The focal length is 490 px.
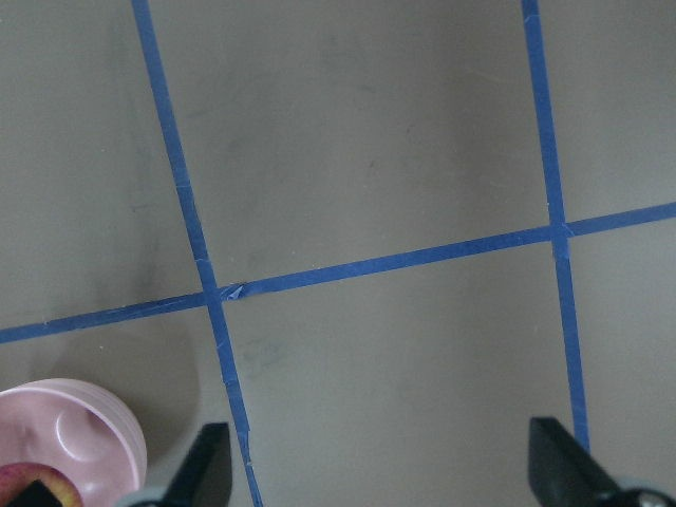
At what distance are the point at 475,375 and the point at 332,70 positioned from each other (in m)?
0.22

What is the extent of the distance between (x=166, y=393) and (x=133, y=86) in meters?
0.21

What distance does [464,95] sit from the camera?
30.4cm

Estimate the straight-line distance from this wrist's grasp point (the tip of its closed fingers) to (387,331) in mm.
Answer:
172

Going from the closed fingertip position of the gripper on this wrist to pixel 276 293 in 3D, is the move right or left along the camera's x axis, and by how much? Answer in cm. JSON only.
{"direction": "left", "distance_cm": 5.4}

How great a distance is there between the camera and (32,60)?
0.30m

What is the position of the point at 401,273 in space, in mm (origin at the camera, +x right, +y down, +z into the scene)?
(41, 12, 324)

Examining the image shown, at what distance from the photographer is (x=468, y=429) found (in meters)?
0.34

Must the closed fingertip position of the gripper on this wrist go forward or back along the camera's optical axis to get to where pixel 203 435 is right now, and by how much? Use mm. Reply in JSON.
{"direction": "back", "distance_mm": 24}

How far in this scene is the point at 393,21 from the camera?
29.7 centimetres

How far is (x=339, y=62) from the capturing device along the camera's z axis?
30.2 centimetres

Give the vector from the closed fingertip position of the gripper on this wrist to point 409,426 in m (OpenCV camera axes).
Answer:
(0.037, 0.061, 0.182)

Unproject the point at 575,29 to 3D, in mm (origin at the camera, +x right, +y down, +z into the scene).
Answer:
(143, -137, 296)

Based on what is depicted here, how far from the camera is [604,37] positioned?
0.30m

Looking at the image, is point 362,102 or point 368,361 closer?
point 362,102

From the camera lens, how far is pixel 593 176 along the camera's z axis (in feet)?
1.02

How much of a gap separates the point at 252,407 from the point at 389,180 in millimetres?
182

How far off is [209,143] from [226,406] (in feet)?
0.59

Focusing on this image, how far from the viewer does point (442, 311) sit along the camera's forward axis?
0.33 metres

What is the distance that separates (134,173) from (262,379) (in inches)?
6.34

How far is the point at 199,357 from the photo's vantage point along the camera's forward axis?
337 millimetres

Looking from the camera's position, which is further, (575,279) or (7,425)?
(7,425)

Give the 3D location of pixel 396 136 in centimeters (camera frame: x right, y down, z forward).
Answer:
(3.6, -7.5, 30.9)

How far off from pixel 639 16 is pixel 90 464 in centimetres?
47.0
